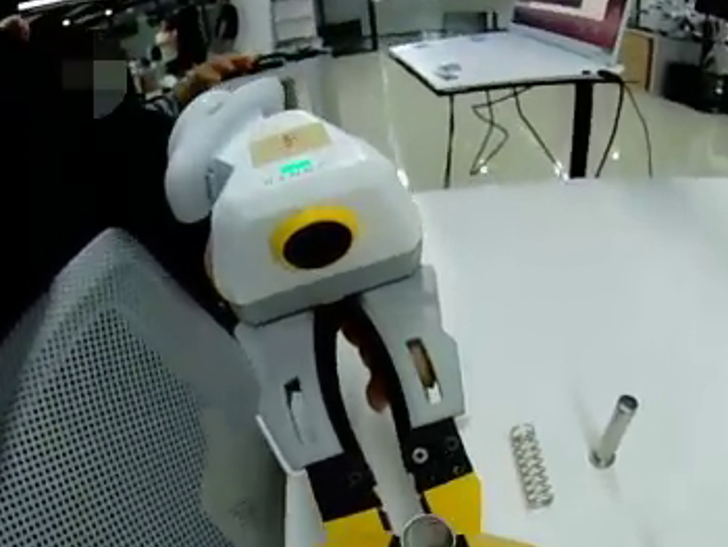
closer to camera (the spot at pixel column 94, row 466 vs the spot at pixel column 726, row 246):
the spot at pixel column 94, row 466
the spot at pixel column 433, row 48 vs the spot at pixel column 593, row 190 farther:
the spot at pixel column 433, row 48
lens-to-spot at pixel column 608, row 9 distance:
451mm
